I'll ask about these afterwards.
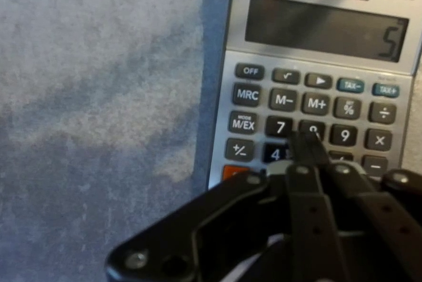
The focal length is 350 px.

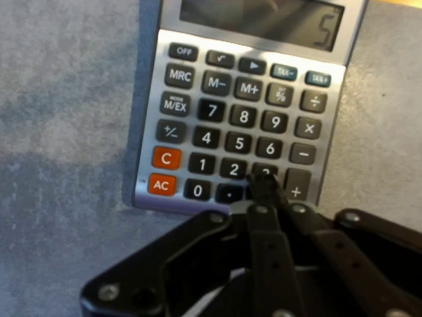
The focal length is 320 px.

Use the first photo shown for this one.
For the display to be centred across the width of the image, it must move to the left.
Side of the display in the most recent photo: right.
